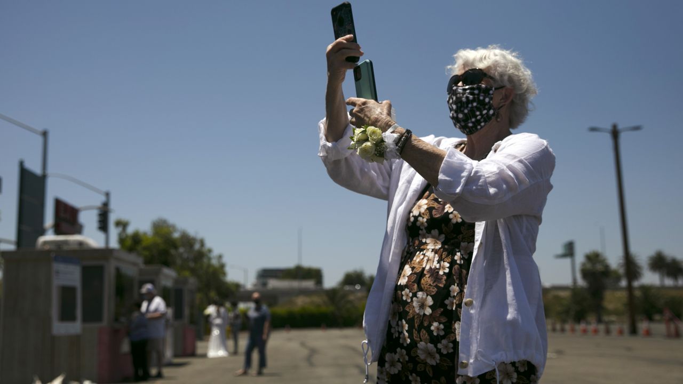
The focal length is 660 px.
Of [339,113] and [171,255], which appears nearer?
[339,113]

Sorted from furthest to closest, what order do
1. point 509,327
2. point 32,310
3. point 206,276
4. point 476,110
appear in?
point 206,276 > point 32,310 > point 476,110 > point 509,327

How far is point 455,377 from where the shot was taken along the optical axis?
2.21m

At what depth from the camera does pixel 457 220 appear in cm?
235

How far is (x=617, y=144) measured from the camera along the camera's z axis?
32.1 m

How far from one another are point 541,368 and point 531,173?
26.0 inches

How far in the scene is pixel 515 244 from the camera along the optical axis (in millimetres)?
2219

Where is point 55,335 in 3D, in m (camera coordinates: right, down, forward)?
(-5.55, 2.79, 12.70)

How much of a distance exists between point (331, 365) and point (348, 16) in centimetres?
1351

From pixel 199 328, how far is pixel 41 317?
26.9 m

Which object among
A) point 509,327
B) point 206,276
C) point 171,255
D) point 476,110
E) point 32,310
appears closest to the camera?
point 509,327

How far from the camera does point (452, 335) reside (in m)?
2.23

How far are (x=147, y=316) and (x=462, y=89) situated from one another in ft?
41.3

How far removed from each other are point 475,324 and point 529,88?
0.99 m

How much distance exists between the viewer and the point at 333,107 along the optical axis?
257cm

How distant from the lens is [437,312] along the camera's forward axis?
2.27 metres

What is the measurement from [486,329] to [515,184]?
1.57ft

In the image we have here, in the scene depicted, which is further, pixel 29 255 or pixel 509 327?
pixel 29 255

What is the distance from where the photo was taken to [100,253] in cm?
1344

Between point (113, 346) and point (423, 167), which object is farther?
point (113, 346)

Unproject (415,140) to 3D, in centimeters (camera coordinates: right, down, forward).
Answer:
(24, -17, 216)

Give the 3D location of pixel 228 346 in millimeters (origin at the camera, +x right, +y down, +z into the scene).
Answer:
(-5359, 7326, 30969)

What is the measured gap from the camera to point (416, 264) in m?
2.39
